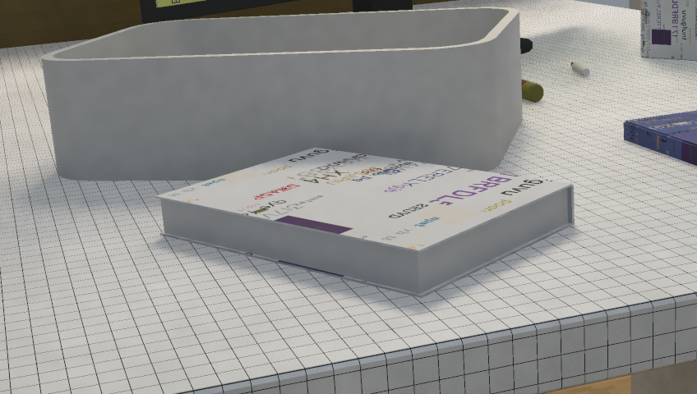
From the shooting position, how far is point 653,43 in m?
0.994

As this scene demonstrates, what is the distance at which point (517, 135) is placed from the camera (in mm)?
747

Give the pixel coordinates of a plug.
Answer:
(580,68)

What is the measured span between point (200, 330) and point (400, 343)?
82 mm

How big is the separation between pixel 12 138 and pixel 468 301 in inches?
19.65

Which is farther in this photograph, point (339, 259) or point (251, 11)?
point (251, 11)

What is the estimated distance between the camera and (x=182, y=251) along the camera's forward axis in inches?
21.82

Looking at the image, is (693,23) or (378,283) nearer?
(378,283)

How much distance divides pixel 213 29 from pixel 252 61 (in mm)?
211

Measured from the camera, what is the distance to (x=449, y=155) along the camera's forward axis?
64.7cm

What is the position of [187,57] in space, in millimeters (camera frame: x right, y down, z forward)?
(-94, -81, 668)

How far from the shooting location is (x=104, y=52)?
2.593 feet

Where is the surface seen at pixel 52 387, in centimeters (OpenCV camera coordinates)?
(-10.6, 6.8, 41.0)

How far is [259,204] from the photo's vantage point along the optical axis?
0.549 m

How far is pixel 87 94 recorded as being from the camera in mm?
691

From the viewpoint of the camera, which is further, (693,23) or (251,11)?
(251,11)

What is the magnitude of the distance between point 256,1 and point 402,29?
0.169 meters

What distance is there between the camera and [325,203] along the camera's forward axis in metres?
0.543
